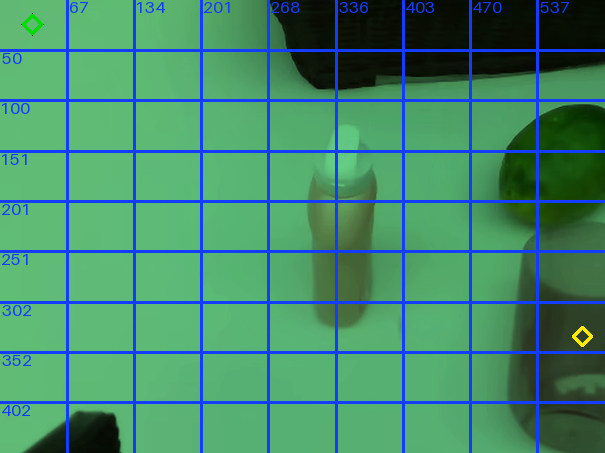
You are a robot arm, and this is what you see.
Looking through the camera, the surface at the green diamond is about 604 millimetres away.
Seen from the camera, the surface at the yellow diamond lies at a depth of 331 millimetres.
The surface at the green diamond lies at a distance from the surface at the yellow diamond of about 477 millimetres.
